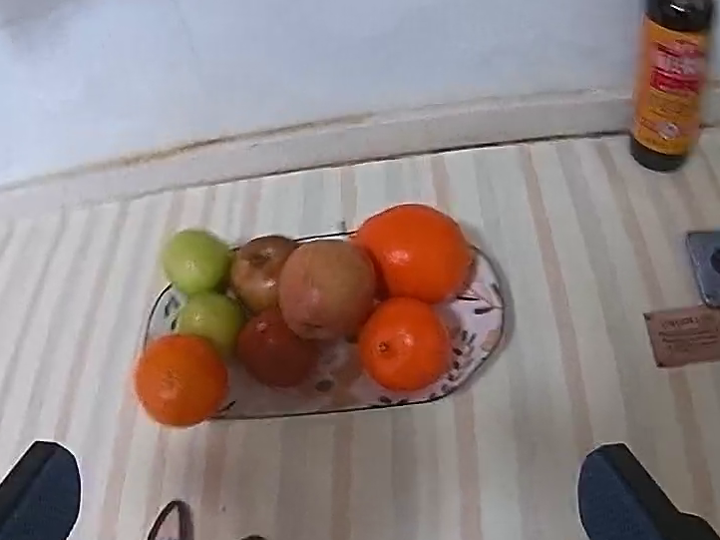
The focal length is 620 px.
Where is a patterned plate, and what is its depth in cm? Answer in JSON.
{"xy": [478, 317], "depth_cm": 43.3}
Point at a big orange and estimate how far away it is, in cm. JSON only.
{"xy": [422, 255], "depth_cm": 41.0}
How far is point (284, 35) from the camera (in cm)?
48.9
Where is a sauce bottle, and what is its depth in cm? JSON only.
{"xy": [677, 29], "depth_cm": 38.7}
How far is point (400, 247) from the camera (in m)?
0.413
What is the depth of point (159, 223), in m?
0.591
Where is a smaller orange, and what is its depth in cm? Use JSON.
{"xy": [406, 349], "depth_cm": 38.6}
